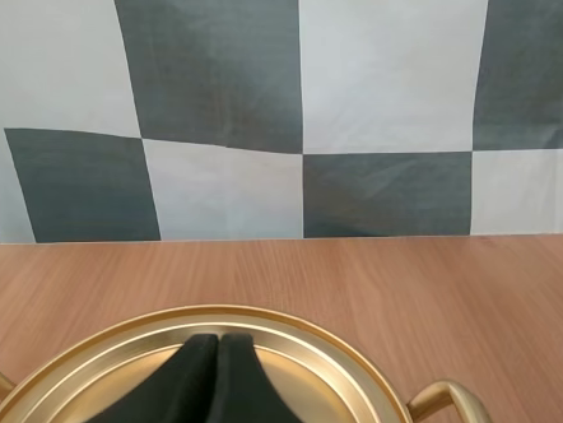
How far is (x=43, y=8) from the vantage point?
1.403 feet

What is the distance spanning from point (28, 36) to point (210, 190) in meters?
0.212

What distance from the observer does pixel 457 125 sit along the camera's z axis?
44.7 centimetres

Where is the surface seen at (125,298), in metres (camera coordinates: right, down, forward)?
(-0.124, 0.069, 0.389)

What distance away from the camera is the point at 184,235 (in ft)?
1.663

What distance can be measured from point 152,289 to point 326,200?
175mm

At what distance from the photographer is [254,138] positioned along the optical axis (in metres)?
0.448

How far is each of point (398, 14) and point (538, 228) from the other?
9.35 inches

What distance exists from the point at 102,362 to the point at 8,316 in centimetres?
18.4

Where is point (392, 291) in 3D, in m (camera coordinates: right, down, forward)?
(0.088, 0.063, 0.392)

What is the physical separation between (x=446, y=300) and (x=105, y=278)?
0.912 ft

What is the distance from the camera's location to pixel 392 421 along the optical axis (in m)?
0.197

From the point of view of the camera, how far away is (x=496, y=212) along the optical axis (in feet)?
1.525

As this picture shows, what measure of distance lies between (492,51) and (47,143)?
0.423 meters

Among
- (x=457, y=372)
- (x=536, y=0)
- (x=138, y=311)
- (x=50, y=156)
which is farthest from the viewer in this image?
(x=50, y=156)

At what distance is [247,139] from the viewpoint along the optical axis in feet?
1.474

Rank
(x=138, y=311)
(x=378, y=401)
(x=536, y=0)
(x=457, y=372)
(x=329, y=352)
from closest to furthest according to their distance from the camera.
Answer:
(x=378, y=401) → (x=329, y=352) → (x=457, y=372) → (x=138, y=311) → (x=536, y=0)

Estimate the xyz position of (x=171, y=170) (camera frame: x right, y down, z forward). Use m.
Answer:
(-0.106, -0.039, 0.476)

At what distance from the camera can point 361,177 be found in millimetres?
455

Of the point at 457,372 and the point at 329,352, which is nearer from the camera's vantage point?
the point at 329,352

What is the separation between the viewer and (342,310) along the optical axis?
0.371 m

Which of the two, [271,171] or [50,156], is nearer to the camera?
[271,171]

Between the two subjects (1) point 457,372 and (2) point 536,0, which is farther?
(2) point 536,0
